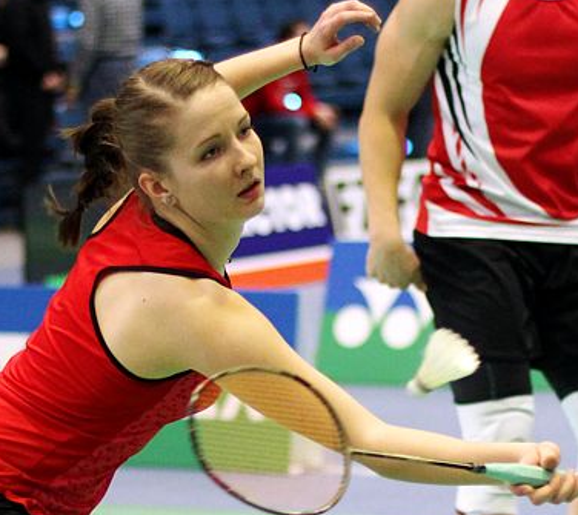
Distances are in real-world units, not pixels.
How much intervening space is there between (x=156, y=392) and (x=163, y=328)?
0.16 meters

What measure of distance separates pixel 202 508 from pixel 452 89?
9.82 ft

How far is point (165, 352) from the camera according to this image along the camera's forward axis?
346 cm

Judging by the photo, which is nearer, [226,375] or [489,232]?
[226,375]

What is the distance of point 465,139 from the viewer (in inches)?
205

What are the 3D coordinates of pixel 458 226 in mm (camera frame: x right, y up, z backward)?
(401, 73, -5198)

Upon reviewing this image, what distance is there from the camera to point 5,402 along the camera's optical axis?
3.61 metres

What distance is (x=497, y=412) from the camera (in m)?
5.06

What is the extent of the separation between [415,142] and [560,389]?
12784 millimetres

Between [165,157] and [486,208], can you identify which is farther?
[486,208]

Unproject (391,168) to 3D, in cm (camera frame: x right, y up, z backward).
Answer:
(24, 21, -525)

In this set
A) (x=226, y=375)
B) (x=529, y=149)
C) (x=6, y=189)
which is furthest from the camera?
(x=6, y=189)

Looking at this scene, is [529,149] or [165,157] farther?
[529,149]

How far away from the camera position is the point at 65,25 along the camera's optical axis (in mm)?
19717

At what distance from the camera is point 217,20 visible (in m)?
20.9

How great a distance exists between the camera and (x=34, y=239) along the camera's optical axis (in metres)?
12.3

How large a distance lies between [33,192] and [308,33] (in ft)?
26.7

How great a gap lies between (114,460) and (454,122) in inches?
71.5

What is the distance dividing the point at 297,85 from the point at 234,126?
14.2 metres

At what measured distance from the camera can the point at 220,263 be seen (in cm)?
365

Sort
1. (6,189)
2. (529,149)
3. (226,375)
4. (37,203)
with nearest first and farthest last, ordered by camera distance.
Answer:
(226,375) → (529,149) → (37,203) → (6,189)

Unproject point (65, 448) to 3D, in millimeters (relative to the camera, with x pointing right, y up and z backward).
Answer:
(-363, -309, -3569)

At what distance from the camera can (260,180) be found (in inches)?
139
